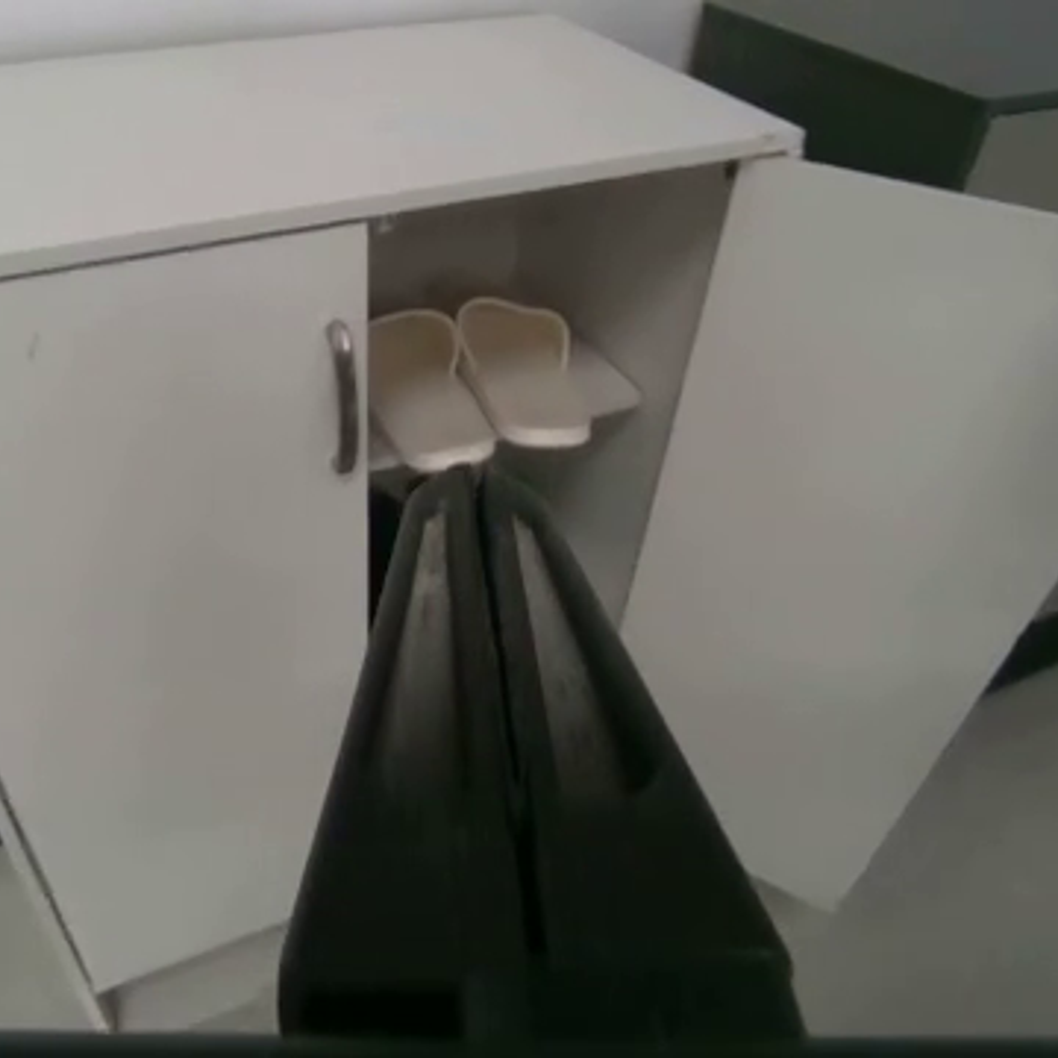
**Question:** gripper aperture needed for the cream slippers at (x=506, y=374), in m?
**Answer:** About 0.073 meters, judging by the image.

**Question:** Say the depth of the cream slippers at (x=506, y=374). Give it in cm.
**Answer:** Somewhere near 65.9 centimeters.

